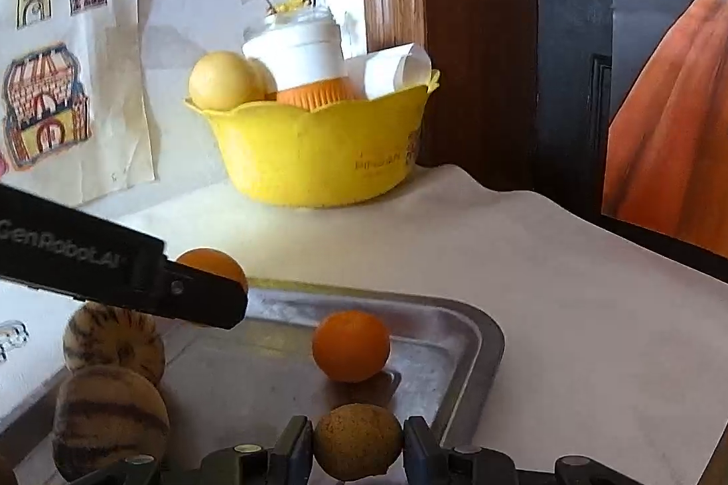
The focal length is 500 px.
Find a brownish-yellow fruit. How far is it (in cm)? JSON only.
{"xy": [360, 438], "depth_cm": 12.5}
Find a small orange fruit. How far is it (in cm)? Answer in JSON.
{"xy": [350, 345], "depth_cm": 20.6}
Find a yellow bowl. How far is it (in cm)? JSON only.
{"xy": [342, 153], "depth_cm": 35.1}
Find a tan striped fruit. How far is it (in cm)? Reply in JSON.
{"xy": [110, 416], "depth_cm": 15.7}
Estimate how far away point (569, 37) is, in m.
0.503
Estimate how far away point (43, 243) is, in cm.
9.1
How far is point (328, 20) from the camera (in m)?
0.347
